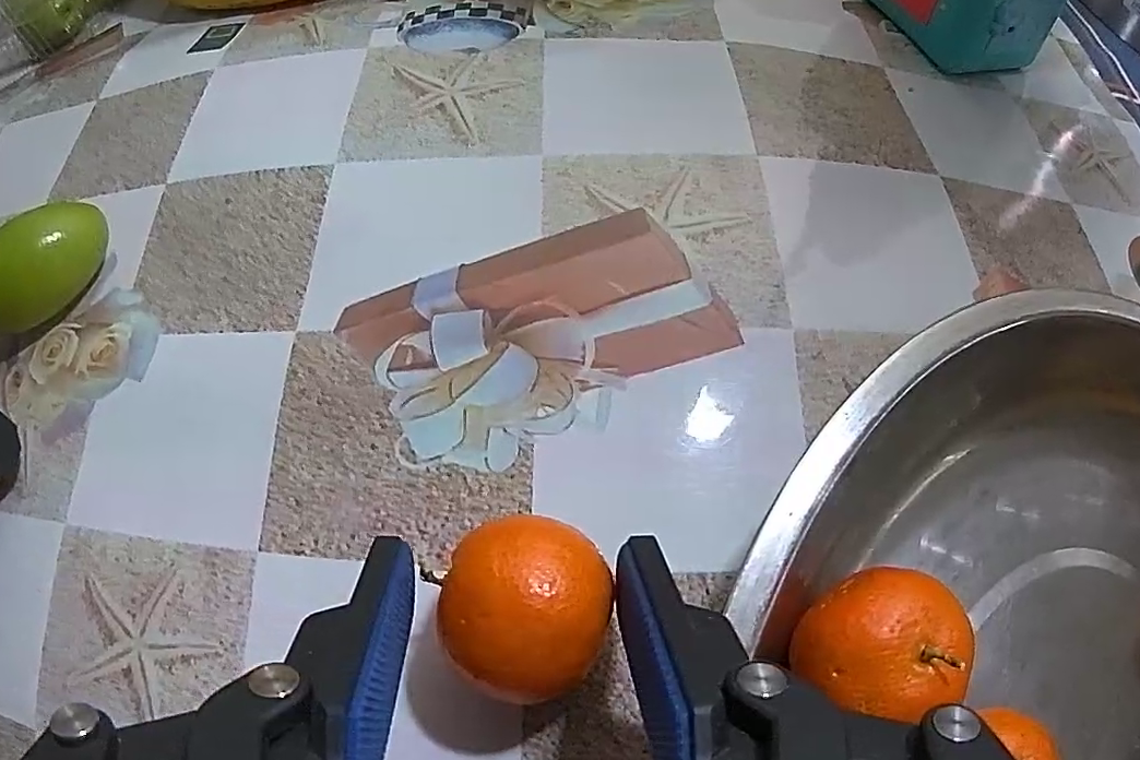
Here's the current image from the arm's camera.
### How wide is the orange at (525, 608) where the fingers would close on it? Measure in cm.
3.1

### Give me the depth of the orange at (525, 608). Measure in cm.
10.9

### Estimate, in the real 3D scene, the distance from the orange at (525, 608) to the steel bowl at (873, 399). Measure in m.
0.079

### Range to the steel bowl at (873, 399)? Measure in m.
0.120

